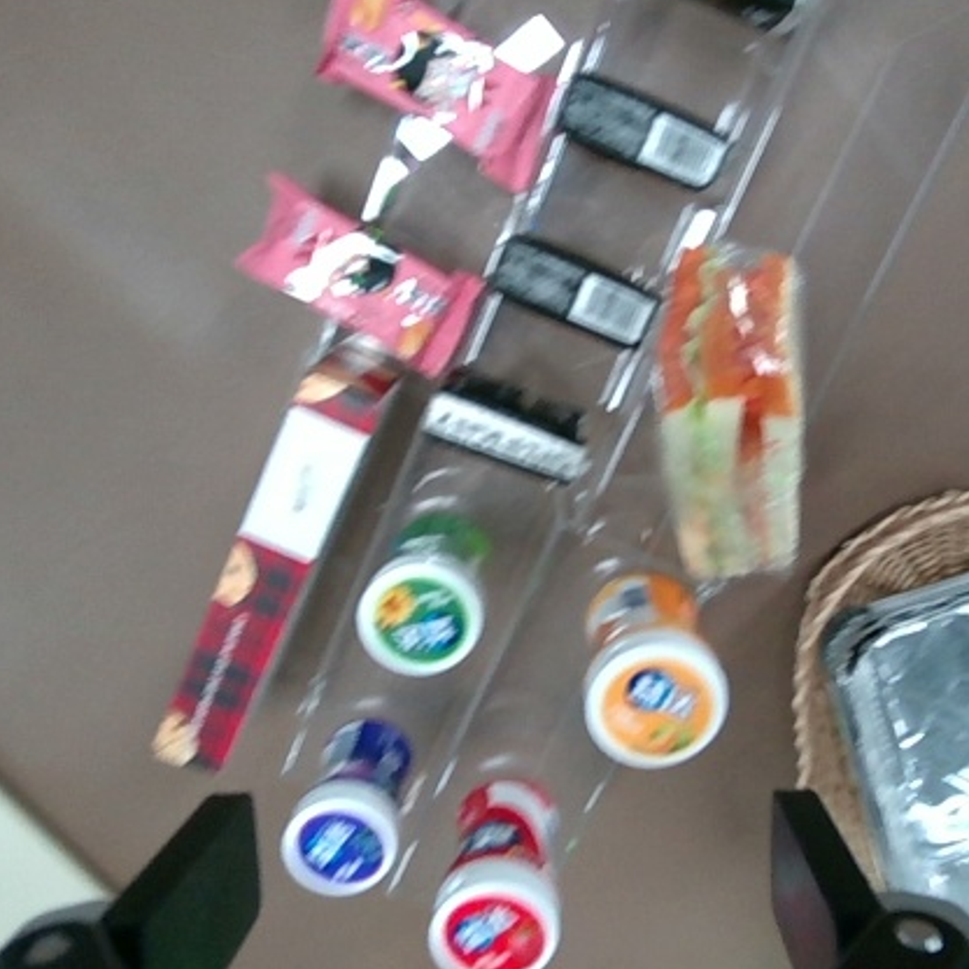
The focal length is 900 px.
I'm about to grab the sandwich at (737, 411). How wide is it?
4.6 cm
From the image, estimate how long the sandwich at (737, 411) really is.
14.5 cm
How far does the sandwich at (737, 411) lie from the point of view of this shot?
29.8 cm
